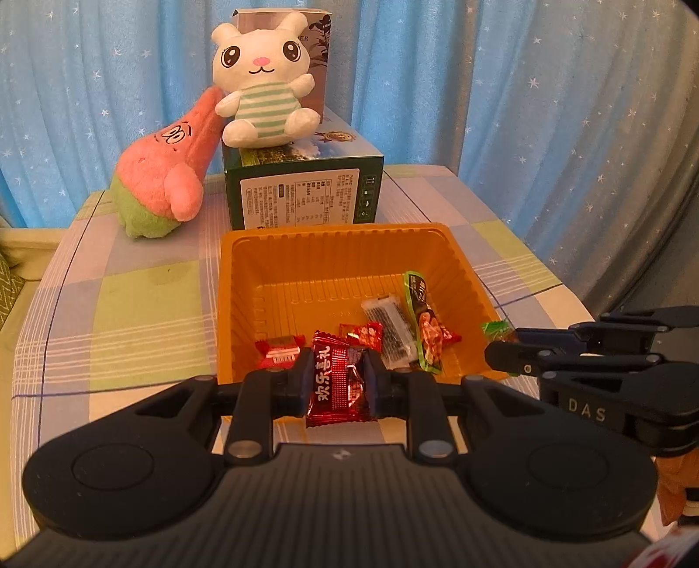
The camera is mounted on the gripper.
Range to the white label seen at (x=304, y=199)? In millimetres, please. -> 405 millimeters from the camera.
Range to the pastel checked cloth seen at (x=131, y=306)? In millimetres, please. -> 342 millimeters from the camera.
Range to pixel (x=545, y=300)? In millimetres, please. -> 423 millimeters from the camera.
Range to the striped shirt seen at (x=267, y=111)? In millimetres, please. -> 339 millimeters from the camera.
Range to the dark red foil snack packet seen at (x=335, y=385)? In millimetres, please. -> 142 millimeters from the camera.
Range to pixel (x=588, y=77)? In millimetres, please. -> 551 millimeters from the camera.
